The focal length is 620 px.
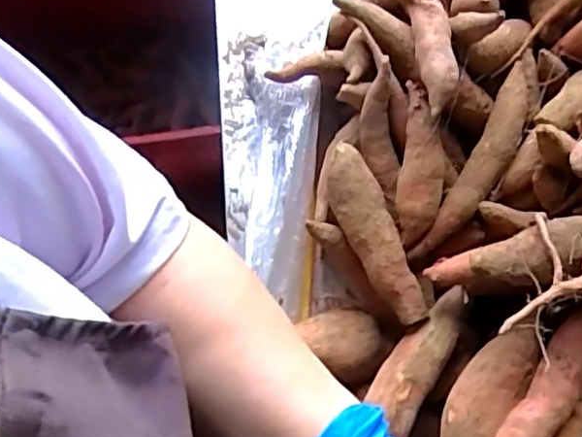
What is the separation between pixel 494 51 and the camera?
1.472 feet

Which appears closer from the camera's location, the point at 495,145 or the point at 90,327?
the point at 90,327

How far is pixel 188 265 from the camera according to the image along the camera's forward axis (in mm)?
353

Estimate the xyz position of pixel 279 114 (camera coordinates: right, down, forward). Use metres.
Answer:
(-0.005, -0.085, 0.504)

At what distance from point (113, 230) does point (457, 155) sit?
26.2cm

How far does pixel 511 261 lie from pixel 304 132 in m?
0.202

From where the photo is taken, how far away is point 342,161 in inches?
16.96

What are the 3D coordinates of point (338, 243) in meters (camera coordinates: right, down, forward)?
(0.037, 0.017, 0.451)

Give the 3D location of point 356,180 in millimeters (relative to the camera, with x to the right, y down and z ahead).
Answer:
(48, -27, 431)

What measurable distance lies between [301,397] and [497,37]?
299mm

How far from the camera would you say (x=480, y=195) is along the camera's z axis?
1.415 ft

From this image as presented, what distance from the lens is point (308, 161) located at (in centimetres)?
50.7

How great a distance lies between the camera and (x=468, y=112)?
45.6 centimetres

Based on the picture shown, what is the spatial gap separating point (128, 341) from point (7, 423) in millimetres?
67

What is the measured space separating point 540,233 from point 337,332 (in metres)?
0.163

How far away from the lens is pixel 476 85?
1.500 ft

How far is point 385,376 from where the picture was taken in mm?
425

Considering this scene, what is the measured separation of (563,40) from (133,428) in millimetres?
400

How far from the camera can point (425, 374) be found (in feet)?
1.367
